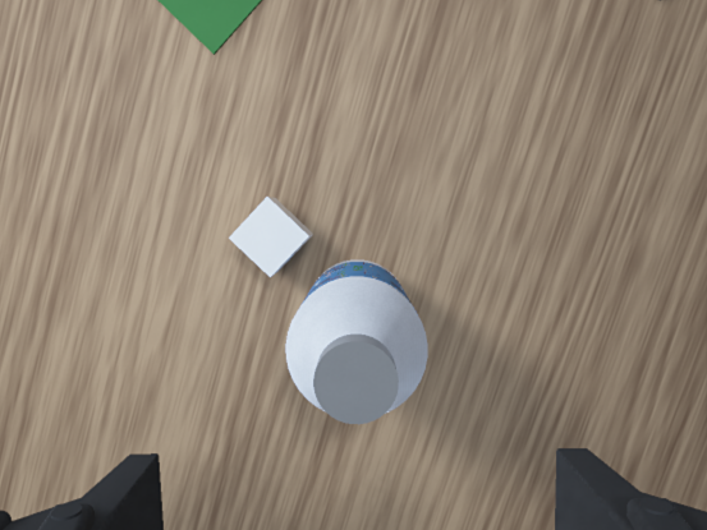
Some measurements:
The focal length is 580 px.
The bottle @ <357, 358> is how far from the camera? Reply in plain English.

The depth of the bottle @ <357, 358> is 8.0 inches.

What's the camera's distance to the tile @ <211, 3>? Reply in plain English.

Looking through the camera, the tile @ <211, 3> is about 13.6 inches away.

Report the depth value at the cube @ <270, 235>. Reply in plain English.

The estimated depth of the cube @ <270, 235> from the camera is 12.9 inches.

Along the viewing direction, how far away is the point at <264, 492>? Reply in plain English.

As far as I can tell, the point at <264, 492> is 14.7 inches from the camera.

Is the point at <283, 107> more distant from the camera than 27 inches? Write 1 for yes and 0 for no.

0

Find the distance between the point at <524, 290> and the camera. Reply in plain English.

Seen from the camera, the point at <524, 290> lies at a depth of 14.2 inches.

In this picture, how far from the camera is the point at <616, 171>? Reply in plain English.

From the lens, the point at <616, 171> is about 13.9 inches away.

